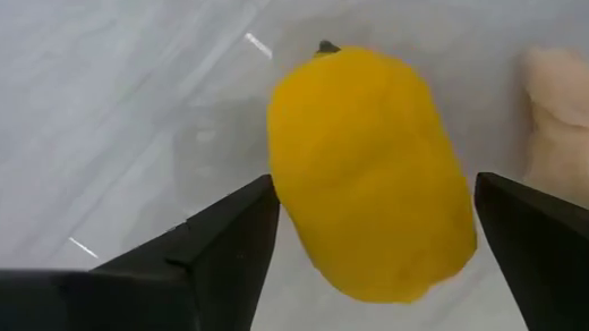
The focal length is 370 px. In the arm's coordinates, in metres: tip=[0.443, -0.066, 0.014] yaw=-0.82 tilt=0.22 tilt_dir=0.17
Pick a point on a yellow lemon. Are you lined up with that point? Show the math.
Yellow lemon: pixel (369, 183)
Going straight down, the gripper lands at: (375, 194)
Offset right in the image: about -0.005 m
Offset up in the image: about 0.010 m
Image right, in the arm's axes = (cos(yaw), sin(yaw)) = (cos(-0.82), sin(-0.82)) = (0.682, -0.731)
Image up, in the arm's axes = (-sin(yaw), cos(yaw)) = (0.731, 0.682)
Move = offset right * image right + offset up * image up = -0.005 * (0.682, -0.731) + 0.010 * (0.731, 0.682) = (0.004, 0.010) m
New position = tip + move = (0.443, -0.066) + (0.004, 0.010) = (0.447, -0.056) m
Length of the move = sqrt(0.004^2 + 0.010^2) = 0.011 m
Lined up (within 0.02 m)? 0.011 < 0.02, so yes
